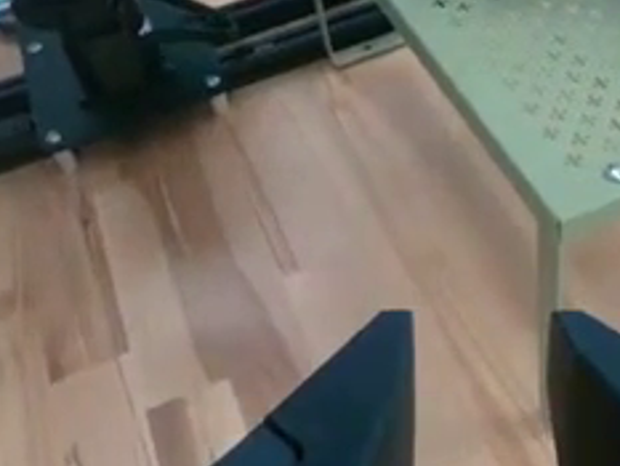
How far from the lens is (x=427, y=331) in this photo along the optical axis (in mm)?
447

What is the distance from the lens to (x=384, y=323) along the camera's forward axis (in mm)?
101

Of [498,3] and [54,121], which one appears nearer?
[498,3]

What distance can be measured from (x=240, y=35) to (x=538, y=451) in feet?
1.204

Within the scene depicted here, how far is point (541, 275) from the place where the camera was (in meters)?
0.324

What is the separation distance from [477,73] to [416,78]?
0.244m

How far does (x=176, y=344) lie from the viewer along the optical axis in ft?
1.549

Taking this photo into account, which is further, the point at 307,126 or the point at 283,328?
the point at 307,126

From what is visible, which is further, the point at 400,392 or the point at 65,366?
the point at 65,366

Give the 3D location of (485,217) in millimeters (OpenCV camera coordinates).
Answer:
(102, -9, 489)

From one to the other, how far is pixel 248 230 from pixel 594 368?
0.437m

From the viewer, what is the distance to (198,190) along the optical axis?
21.45 inches

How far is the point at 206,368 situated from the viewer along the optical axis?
0.458 m

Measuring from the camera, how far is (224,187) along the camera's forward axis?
0.542m

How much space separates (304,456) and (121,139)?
542 millimetres

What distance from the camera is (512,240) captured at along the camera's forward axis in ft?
1.553

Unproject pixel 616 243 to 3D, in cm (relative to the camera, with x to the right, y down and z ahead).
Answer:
(16.8, 0.6, 45.8)

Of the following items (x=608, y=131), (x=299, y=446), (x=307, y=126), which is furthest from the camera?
(x=307, y=126)

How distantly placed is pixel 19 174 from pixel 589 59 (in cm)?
39.4

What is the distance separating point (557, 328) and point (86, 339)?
41.8 cm

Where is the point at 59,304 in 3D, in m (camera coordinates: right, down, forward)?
(-0.138, 0.040, 0.506)

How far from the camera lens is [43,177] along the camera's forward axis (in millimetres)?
580

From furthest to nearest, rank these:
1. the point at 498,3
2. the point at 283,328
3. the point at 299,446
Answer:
the point at 283,328, the point at 498,3, the point at 299,446
